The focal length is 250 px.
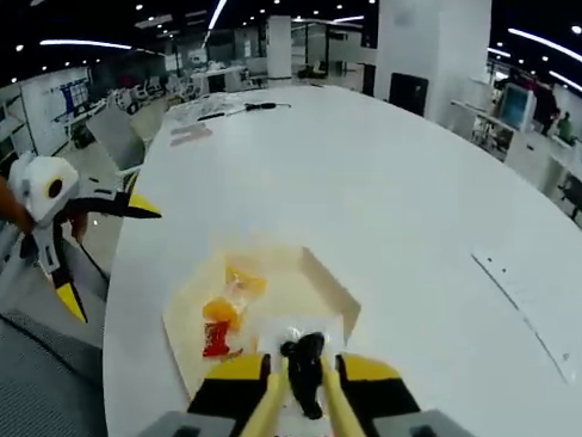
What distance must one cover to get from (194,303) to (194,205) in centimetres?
23.8

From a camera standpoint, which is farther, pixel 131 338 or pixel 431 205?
pixel 431 205

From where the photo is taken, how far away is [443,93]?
211.3cm

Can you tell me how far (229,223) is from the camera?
417 mm

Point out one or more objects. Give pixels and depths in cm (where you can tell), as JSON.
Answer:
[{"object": "clear-wrapped candy", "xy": [304, 364]}, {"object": "tray", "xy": [185, 340], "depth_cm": 24.0}]

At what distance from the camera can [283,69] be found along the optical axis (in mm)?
5283

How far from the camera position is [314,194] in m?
0.482

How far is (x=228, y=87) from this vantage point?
4.739 m

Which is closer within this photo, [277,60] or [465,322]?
[465,322]

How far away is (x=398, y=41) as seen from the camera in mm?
2215

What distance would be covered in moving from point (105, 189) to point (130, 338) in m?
0.201

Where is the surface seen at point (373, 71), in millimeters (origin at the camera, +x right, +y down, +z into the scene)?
(1095, -2072, 2902)

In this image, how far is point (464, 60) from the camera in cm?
190.6

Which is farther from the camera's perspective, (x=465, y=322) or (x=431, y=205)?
(x=431, y=205)

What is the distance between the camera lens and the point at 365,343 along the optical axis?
0.244 meters

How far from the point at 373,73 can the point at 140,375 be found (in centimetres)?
372.9

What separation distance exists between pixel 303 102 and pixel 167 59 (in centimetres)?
600.2

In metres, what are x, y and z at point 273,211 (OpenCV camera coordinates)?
(-0.030, -0.012, 0.437)
